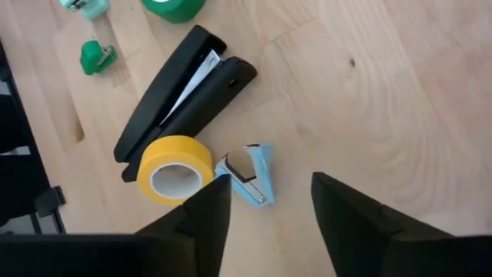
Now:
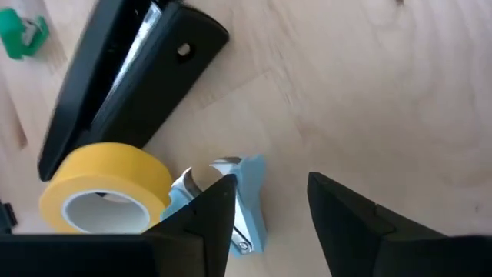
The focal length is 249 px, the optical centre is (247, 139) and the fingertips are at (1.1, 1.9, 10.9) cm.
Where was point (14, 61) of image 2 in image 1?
[85, 76]
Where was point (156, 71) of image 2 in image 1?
[216, 93]
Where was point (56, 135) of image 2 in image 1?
[132, 130]
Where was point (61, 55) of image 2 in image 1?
[126, 73]
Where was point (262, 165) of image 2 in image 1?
[273, 148]
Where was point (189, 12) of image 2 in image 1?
[243, 63]
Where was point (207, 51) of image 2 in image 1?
[244, 82]
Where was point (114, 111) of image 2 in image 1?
[186, 116]
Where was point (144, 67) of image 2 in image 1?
[212, 91]
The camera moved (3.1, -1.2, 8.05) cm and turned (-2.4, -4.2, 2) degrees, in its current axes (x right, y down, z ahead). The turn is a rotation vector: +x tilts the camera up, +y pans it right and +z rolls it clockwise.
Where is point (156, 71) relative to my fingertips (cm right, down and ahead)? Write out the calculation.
In image 1: (216, 93)
Lens distortion: small
Without the rotation = (216, 93) rotated by (2.4, 4.2, -2) degrees = (232, 83)
Shift in x = 232 − 156 = 76 px
Pixels from centre = 232 − 247 = -15 px
Depth = (focal length × move right − pixels from centre × move ahead) / shift = (249 × 3.1 − (-15) × 8.05) / 76 = (771.9 − (-120.75)) / 76 = 892.65 / 76 = 11.7 cm
Right of the camera = (x − centre x) × depth / focal length = (156 − 247) × 11.7 / 249 = -4.3 cm
Down from the camera = (y − centre y) × depth / focal length = (71 − 139) × 11.7 / 249 = -3.2 cm
From the fingertips = (right, down, depth) − fingertips = (-4.3, -3.2, 11.7) − (1.1, 1.9, 10.9) = (-5.4, -5.1, 0.8) cm
Would closing now pinch that exact spot? no
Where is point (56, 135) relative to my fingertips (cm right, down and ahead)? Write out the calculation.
In image 1: (132, 130)
Lens distortion: small
Without the rotation = (132, 130) rotated by (2.4, 4.2, -2) degrees = (153, 124)
Shift in x = 153 − 56 = 97 px
Pixels from centre = 153 − 247 = -94 px
Depth = (focal length × move right − pixels from centre × move ahead) / shift = (249 × 3.1 − (-94) × 8.05) / 97 = (771.9 − (-756.7)) / 97 = 1528.6 / 97 = 15.8 cm
Right of the camera ≈ -12.3 cm
Down from the camera ≈ -0.3 cm
From the fingertips = (right, down, depth) − fingertips = (-12.3, -0.3, 15.8) − (1.1, 1.9, 10.9) = (-13.4, -2.2, 4.9) cm
Would closing now pinch that exact spot? no
